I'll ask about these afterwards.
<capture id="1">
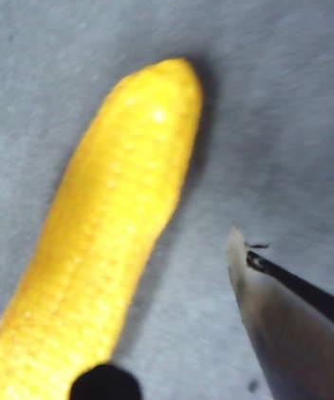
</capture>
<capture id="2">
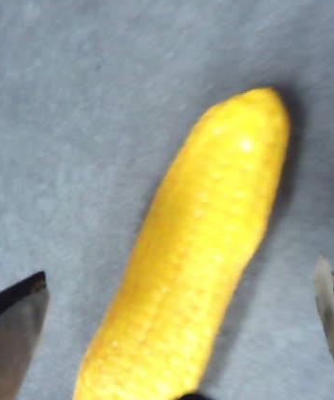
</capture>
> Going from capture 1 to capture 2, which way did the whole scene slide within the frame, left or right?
right
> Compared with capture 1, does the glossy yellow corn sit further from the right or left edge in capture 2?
left
